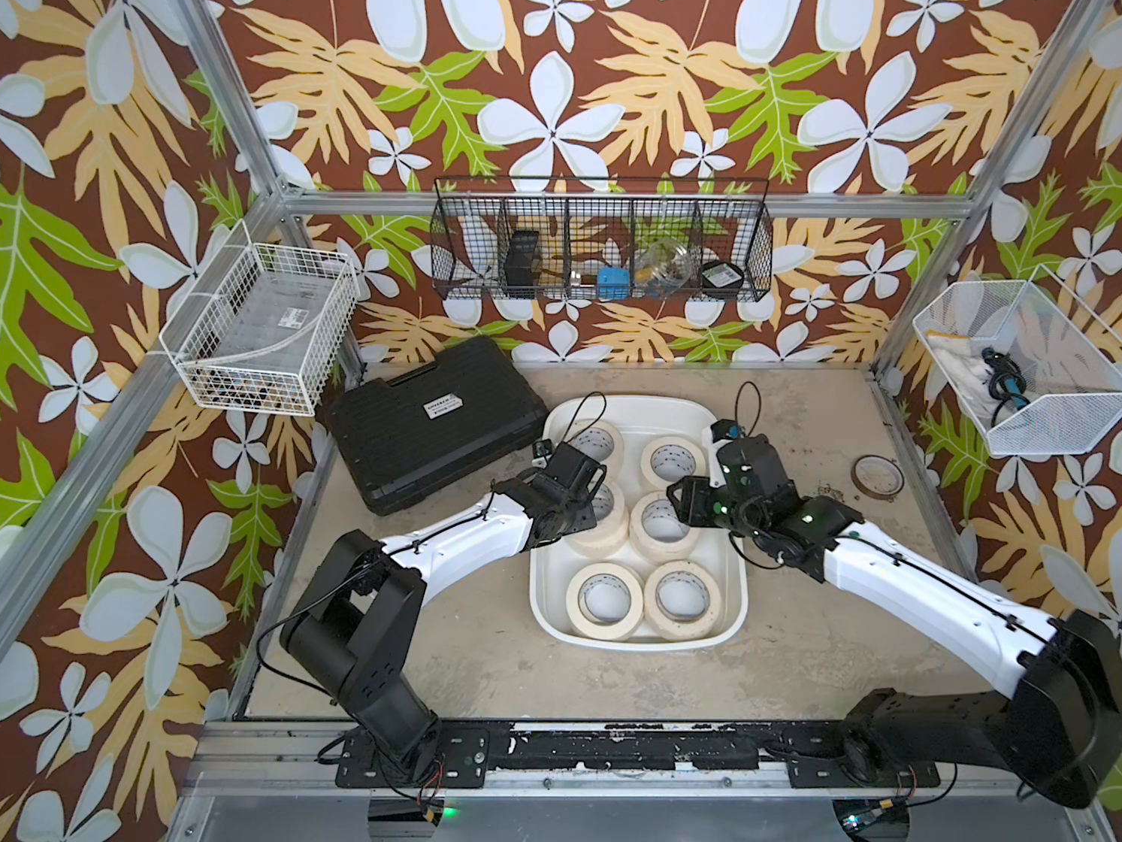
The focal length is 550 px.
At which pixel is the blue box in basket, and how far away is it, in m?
(614, 282), 0.969 m
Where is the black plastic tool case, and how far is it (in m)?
(415, 431), 1.041 m
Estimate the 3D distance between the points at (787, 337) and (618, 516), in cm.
60.3
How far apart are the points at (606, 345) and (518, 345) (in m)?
0.20
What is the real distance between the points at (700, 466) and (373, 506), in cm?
57.6
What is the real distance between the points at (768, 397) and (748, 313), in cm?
18.6
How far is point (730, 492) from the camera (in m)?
0.66
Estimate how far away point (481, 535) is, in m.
0.57
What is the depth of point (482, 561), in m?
0.56
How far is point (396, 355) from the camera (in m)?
1.26
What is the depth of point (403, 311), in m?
1.17
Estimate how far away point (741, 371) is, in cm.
124.2
